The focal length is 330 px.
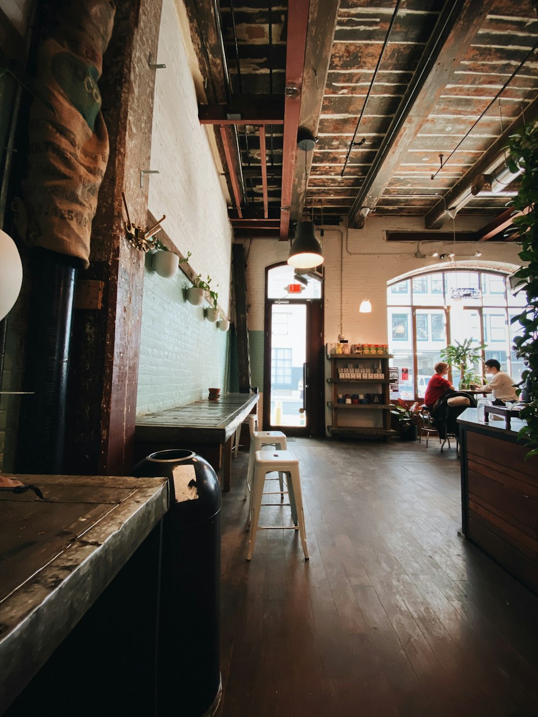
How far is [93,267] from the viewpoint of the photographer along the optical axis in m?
1.53

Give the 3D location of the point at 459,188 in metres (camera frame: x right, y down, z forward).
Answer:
(3.40, -3.04, 5.84)

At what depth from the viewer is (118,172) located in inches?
61.9

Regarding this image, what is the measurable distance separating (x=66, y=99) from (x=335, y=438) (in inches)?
245

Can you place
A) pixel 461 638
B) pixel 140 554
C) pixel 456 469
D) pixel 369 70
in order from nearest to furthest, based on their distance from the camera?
1. pixel 140 554
2. pixel 461 638
3. pixel 369 70
4. pixel 456 469

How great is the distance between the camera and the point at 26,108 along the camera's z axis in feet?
4.19

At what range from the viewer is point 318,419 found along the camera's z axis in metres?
6.68

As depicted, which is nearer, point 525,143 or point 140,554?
point 140,554

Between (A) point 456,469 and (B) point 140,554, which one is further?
(A) point 456,469

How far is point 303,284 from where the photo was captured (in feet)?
22.6

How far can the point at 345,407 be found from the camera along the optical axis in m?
6.43

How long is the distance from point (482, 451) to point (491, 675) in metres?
1.33

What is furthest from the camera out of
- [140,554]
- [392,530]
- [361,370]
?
[361,370]

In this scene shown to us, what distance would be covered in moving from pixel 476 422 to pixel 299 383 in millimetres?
4541

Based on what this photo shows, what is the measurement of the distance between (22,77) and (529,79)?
525 cm

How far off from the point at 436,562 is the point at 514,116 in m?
5.57

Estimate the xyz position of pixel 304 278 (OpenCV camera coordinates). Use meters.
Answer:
(0.75, -1.68, 6.85)

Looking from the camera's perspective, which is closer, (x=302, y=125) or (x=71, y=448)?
(x=71, y=448)

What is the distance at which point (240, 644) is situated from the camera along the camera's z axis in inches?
55.9

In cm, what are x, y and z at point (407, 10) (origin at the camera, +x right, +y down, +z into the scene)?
(129, -324, 304)

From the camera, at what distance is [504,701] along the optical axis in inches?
46.4

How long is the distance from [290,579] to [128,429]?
4.11 ft

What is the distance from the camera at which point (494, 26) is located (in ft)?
10.5
